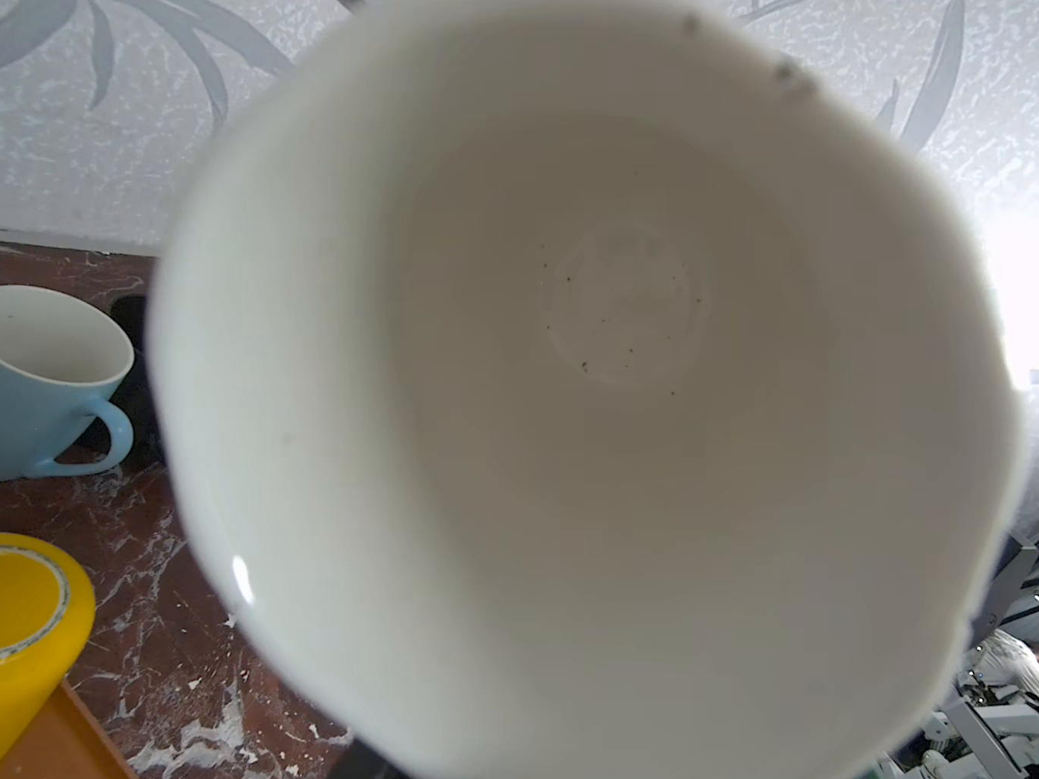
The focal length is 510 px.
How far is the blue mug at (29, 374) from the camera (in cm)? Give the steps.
Physical span ≈ 11.9 cm
Opposite edges: (27, 476), (31, 286)
Span in the image = √((31 - 27)² + (476 - 286)²) = 190 px
Distance = focal length · physical span / span in the image = 510 · 11.9 / 190 = 31.9 cm
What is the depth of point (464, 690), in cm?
7.0
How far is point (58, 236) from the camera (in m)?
0.523
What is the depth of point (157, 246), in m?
0.640
